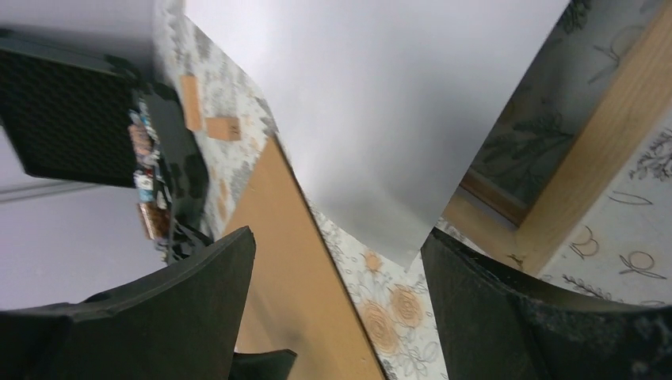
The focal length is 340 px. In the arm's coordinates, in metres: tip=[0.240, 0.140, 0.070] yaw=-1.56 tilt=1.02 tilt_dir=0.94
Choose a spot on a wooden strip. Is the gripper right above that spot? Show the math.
Wooden strip: at (633, 106)
Going straight down, the gripper lands at: (395, 216)
Gap right in the image ≈ 0.079 m
Gap up in the image ≈ 0.058 m
Image right, in the arm's axes = (cos(yaw), sin(yaw)) = (cos(-1.56), sin(-1.56)) = (0.011, -1.000)
Image up, in the arm's axes = (-sin(yaw), cos(yaw)) = (1.000, 0.011)
Move = gap right · image right + gap up · image up = 0.079 · (0.011, -1.000) + 0.058 · (1.000, 0.011) = (0.059, -0.078) m
Goal = tip + move = (0.240, 0.140) + (0.059, -0.078) = (0.299, 0.062) m
Distance to move = √(0.059² + (-0.078)²) = 0.098 m
Lined up (within 0.02 m)? 0.098 ≥ 0.02, so no
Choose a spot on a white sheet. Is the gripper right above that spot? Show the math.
White sheet: at (386, 77)
Going straight down, the gripper lands at: (395, 216)
Gap right in the image ≈ -0.004 m
Gap up in the image ≈ 0.066 m
Image right, in the arm's axes = (cos(yaw), sin(yaw)) = (cos(-1.56), sin(-1.56)) = (0.011, -1.000)
Image up, in the arm's axes = (-sin(yaw), cos(yaw)) = (1.000, 0.011)
Move = gap right · image right + gap up · image up = -0.004 · (0.011, -1.000) + 0.066 · (1.000, 0.011) = (0.066, 0.005) m
Goal = tip + move = (0.240, 0.140) + (0.066, 0.005) = (0.306, 0.145) m
Distance to move = √(0.066² + 0.005²) = 0.066 m
Lined up (within 0.02 m)? 0.066 ≥ 0.02, so no
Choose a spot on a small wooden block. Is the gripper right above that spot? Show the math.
Small wooden block: at (189, 83)
Going straight down, the gripper lands at: (395, 216)
Gap right in the image ≈ -0.411 m
Gap up in the image ≈ 0.056 m
Image right, in the arm's axes = (cos(yaw), sin(yaw)) = (cos(-1.56), sin(-1.56)) = (0.011, -1.000)
Image up, in the arm's axes = (-sin(yaw), cos(yaw)) = (1.000, 0.011)
Move = gap right · image right + gap up · image up = -0.411 · (0.011, -1.000) + 0.056 · (1.000, 0.011) = (0.051, 0.412) m
Goal = tip + move = (0.240, 0.140) + (0.051, 0.412) = (0.291, 0.552) m
Distance to move = √(0.051² + 0.412²) = 0.415 m
Lined up (within 0.02 m)? 0.415 ≥ 0.02, so no
